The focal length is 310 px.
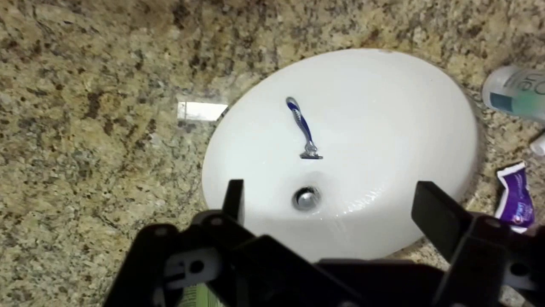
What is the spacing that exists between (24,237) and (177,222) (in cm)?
17.7

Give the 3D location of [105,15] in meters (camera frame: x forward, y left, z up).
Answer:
(0.305, 0.162, 0.135)

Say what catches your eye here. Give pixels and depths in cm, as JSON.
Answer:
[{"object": "sink", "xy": [378, 111], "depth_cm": 42.0}]

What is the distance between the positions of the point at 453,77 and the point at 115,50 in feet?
1.328

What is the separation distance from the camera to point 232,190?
0.143 meters

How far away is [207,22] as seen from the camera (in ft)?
1.065

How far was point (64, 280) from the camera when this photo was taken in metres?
0.408

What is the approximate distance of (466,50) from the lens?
1.296ft

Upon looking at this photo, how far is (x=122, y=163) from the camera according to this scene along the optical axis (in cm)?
36.4

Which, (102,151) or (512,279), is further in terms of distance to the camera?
(102,151)

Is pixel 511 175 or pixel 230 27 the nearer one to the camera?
pixel 230 27

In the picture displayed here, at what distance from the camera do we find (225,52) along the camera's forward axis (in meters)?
0.340

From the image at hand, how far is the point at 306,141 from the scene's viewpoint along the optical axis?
1.384ft

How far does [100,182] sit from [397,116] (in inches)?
15.29

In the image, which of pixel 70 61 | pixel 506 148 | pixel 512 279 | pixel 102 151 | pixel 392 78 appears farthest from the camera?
pixel 506 148

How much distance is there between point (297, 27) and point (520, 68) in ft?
0.965

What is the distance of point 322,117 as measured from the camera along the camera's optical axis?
1.344 feet

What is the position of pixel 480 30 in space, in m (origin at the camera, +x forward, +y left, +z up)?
(0.388, -0.259, 0.155)
